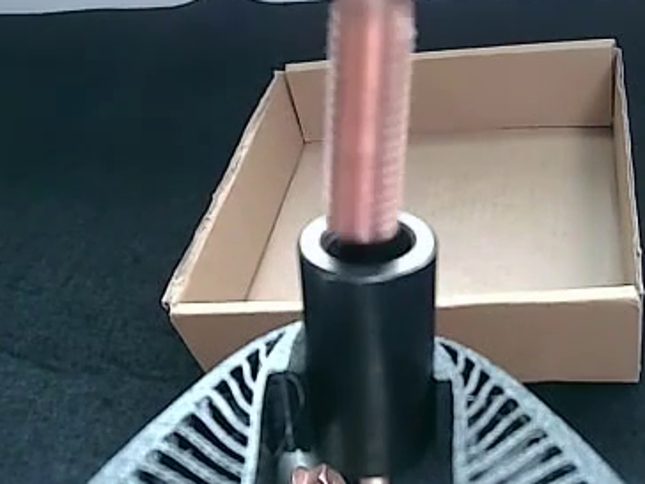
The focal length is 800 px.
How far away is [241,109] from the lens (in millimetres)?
453

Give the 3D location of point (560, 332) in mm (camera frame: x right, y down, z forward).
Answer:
(76, 29, 253)

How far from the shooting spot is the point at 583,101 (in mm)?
349

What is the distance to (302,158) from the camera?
15.23 inches

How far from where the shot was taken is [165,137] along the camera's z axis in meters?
0.450

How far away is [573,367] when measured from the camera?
264 millimetres

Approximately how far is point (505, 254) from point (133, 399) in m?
0.155

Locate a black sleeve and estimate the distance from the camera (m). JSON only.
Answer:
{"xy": [367, 339], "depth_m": 0.107}

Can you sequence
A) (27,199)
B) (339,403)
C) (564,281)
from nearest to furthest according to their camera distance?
1. (339,403)
2. (564,281)
3. (27,199)

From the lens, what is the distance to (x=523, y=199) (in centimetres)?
34.0

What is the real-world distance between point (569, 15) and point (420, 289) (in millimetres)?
395

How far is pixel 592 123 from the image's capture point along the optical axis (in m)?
0.355

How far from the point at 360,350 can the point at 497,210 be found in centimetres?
24.4

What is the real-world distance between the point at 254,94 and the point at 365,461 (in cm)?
36.5

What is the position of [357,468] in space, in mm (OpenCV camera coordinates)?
(5, 33, 120)

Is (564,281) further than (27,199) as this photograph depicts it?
No

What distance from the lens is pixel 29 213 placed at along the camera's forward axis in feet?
1.395

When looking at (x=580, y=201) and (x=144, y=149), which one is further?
(x=144, y=149)
